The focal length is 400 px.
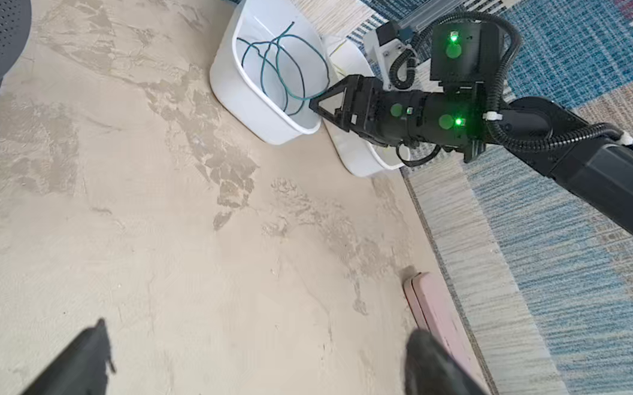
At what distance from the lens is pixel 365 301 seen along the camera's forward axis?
0.60 metres

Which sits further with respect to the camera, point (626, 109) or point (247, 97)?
point (626, 109)

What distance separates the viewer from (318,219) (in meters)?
0.58

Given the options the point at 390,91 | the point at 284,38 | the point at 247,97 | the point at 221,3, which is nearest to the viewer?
the point at 247,97

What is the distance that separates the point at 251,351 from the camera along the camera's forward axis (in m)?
0.41

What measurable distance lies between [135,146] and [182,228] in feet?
0.29

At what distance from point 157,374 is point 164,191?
14.8cm

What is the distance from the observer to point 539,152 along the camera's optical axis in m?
0.41

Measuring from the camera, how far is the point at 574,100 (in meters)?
0.77

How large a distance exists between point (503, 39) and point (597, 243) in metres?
0.47

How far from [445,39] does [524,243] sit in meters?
0.51

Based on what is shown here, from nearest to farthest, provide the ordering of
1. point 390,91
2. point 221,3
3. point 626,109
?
point 390,91
point 221,3
point 626,109

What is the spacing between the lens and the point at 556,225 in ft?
2.61

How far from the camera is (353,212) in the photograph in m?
0.66

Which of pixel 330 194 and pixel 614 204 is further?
pixel 330 194

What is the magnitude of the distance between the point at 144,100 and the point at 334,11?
0.52m

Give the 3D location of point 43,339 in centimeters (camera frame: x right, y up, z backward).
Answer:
(-18.7, -9.0, -27.0)

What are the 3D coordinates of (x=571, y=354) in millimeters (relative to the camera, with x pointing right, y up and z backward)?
(414, -231, -796)

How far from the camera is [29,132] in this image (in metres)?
0.30

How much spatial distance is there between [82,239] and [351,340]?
1.157ft

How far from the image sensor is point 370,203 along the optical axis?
2.369ft

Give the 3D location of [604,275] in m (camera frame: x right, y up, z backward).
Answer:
(0.458, -0.107, -0.762)
